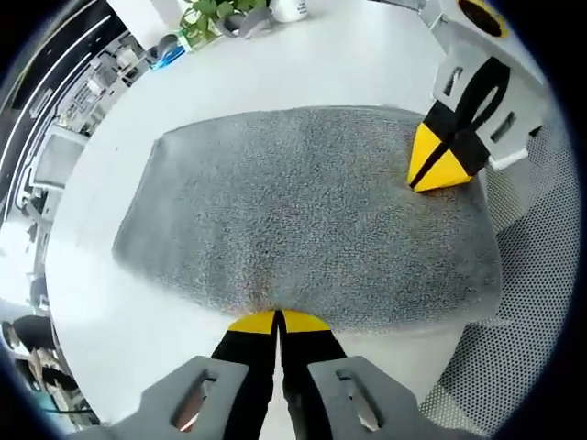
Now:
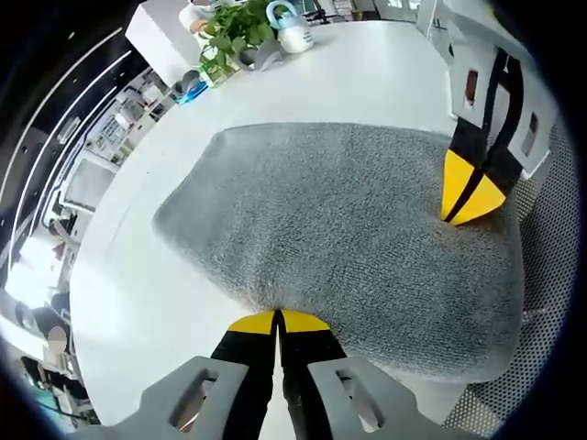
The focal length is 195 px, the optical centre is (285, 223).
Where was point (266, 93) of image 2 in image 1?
[248, 64]
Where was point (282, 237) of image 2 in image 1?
[263, 243]
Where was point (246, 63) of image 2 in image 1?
[230, 29]
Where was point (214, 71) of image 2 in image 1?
[193, 36]
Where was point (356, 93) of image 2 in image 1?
[351, 79]
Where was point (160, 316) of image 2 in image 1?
[140, 316]
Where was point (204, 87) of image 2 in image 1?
[180, 52]
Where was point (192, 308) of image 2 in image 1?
[173, 311]
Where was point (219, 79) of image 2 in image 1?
[198, 44]
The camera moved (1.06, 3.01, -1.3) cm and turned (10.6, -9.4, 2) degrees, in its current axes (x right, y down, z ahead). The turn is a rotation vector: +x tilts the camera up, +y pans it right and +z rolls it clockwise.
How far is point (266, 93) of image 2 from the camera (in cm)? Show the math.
Same point in image 1: (248, 64)
Lens distortion: too large to triangulate
Estimated depth ~ 31.0 cm
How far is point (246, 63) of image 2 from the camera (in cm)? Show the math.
Same point in image 1: (230, 29)
Lens distortion: too large to triangulate
Estimated depth ~ 45.0 cm
